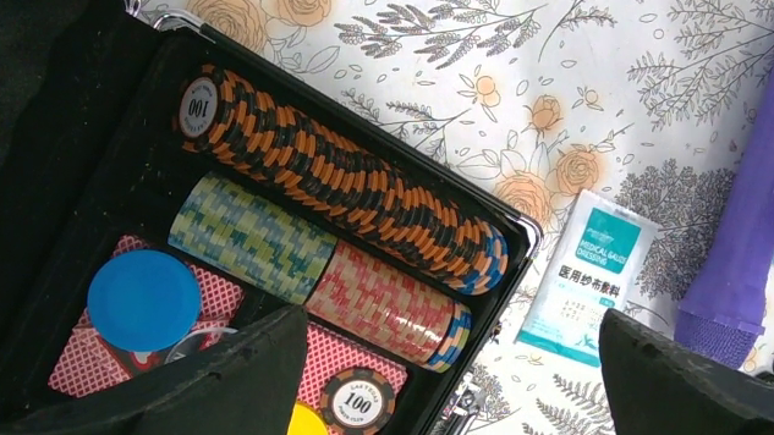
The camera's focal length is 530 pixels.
The white packet doesn't move. Which way, right or left, does the black case at (x=92, y=183) need to travel in the image to reach it? Answer: Right
Which horizontal direction should the purple handle be moved so that it is in the centre of the image, not off to one side? Answer: Left
quick one: in the image, would the purple handle go down or up to get to the black case at (x=92, y=183)? Answer: Up
Thinking about the white packet, would the black case at (x=92, y=183) need to go farther away from the camera or closer to the camera to end up in the same spot? Answer: Farther
Looking from the white packet in the image, is the black case at (x=92, y=183) up or down? Answer: Up
